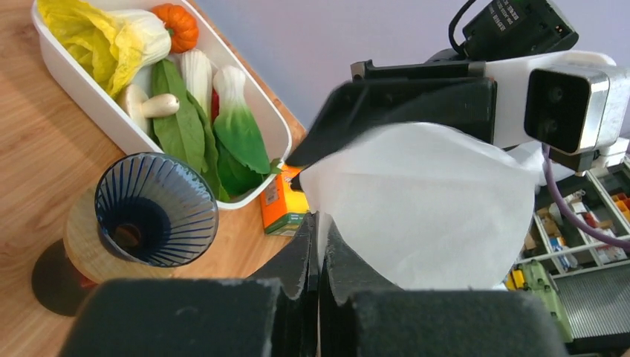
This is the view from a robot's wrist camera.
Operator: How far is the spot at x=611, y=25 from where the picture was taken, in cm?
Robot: I'd estimate 60 centimeters.
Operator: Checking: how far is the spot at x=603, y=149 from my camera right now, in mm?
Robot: That's 167 millimeters.
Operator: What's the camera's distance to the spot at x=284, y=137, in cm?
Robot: I'd say 62 centimeters.
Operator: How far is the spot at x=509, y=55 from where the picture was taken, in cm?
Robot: Roughly 23 centimeters from the viewpoint.
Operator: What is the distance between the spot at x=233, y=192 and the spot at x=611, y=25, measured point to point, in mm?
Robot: About 751 millimeters.
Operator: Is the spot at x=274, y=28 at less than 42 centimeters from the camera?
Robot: No
